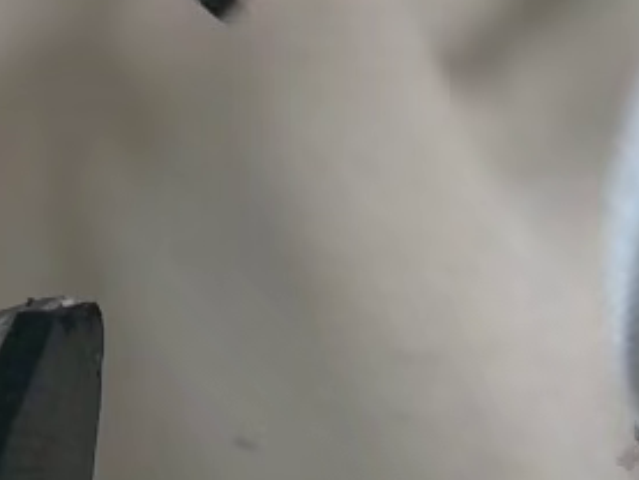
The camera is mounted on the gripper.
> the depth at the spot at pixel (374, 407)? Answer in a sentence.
The distance between the lens and the spot at pixel (374, 407) is 0.175 m.
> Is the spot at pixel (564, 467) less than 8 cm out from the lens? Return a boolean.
false
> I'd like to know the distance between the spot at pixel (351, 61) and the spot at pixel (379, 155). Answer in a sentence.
A string stretched from the spot at pixel (351, 61) to the spot at pixel (379, 155) would measure 0.024 m.
